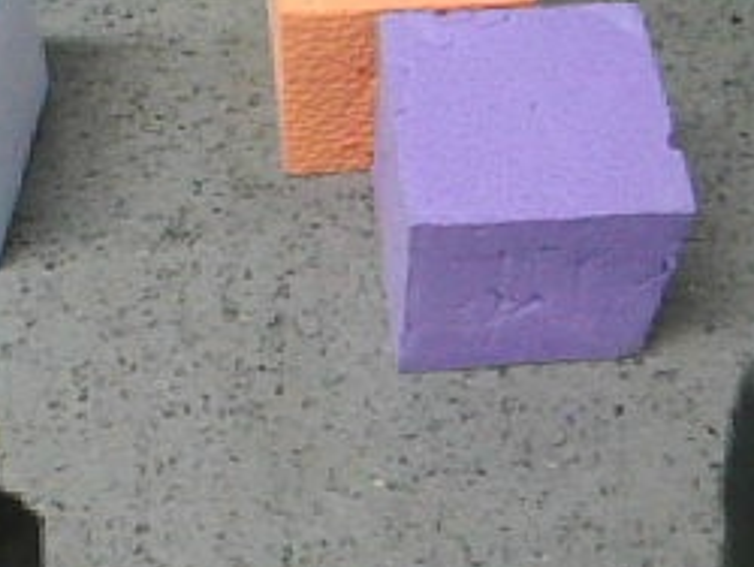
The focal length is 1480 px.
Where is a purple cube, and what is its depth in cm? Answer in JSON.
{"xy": [535, 188], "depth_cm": 30.2}
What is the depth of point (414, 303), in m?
0.318
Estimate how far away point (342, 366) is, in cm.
34.2
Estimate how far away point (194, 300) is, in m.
0.353
